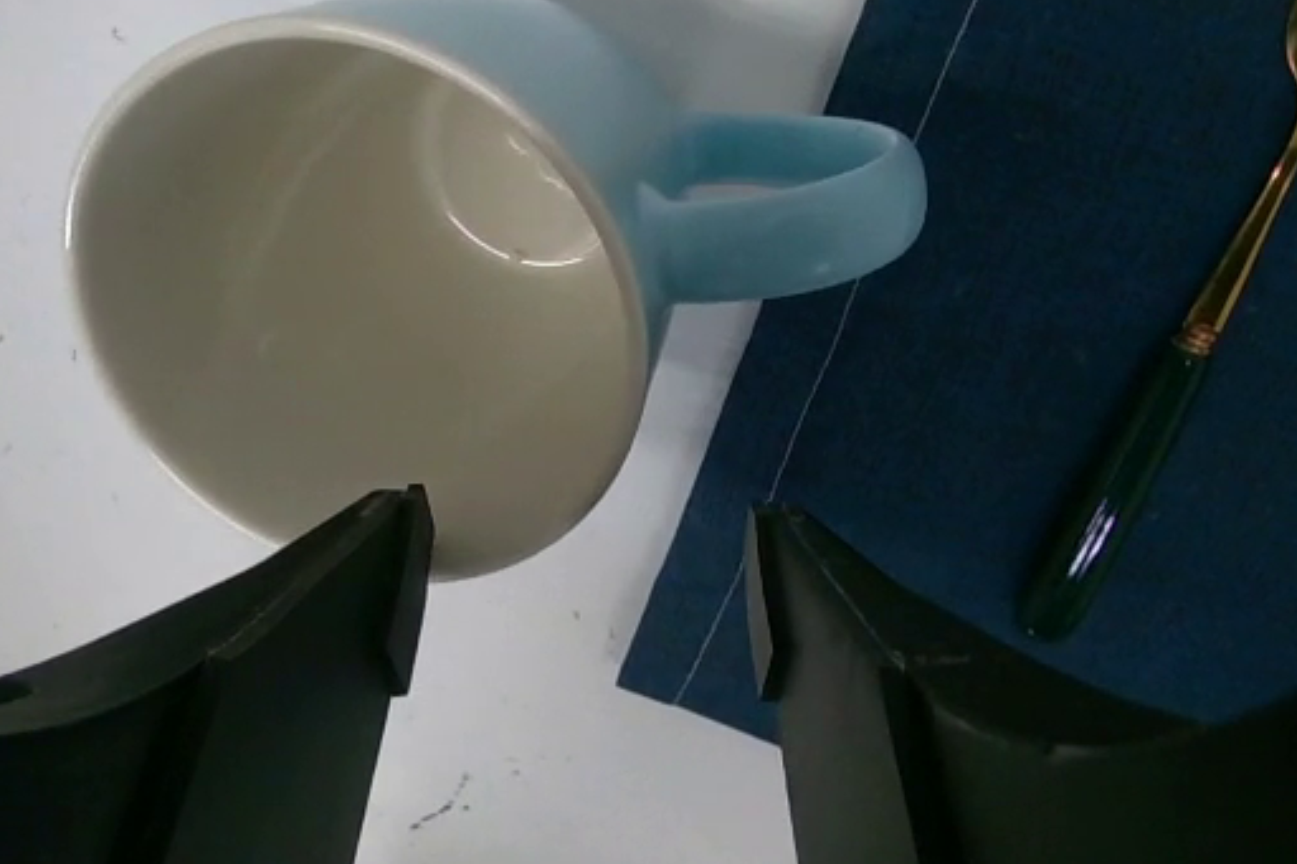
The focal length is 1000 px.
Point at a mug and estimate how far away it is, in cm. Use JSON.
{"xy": [368, 274], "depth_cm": 19.8}
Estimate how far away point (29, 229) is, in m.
0.258
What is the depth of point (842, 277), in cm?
12.5
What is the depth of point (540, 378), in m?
0.190
